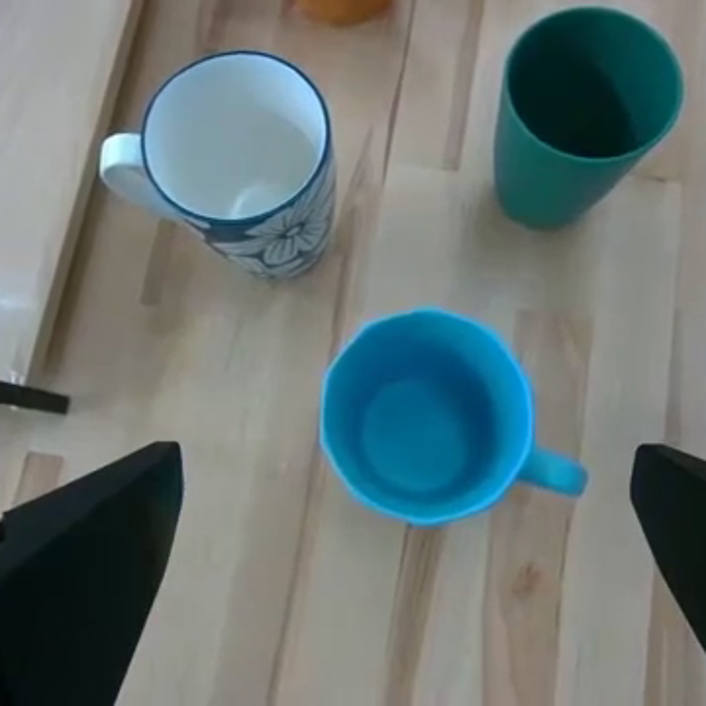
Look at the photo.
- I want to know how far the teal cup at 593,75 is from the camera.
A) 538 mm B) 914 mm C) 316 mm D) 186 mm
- C
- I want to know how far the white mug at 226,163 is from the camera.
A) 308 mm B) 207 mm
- A
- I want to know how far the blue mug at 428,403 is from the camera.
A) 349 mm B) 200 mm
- A
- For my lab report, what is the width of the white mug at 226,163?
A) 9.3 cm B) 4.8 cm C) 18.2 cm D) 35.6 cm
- A
